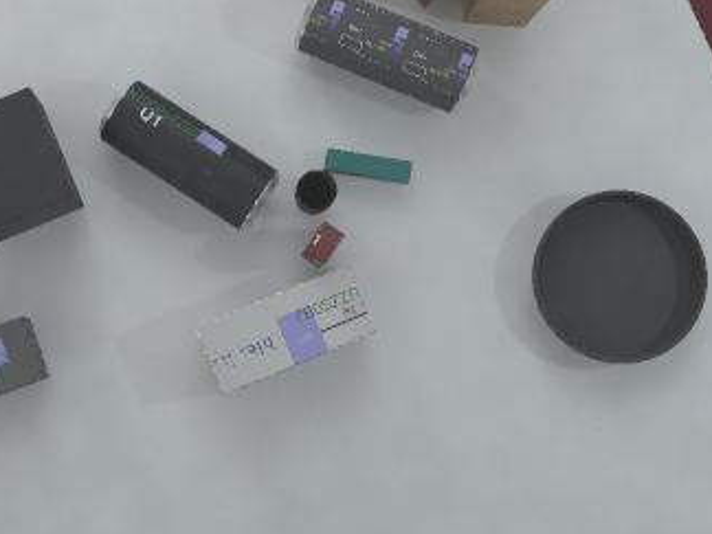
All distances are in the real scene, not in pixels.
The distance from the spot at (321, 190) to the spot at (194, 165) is 11 centimeters.
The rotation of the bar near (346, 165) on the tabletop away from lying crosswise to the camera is 9 degrees.
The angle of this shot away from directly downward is 7 degrees.
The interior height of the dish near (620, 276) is 2 centimeters.
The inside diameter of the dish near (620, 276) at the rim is 12 centimeters.
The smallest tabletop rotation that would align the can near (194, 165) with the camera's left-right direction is 33 degrees.
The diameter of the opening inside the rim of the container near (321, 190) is 3 centimeters.
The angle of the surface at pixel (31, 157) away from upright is 90 degrees.
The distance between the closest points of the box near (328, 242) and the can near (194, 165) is 4 centimeters.
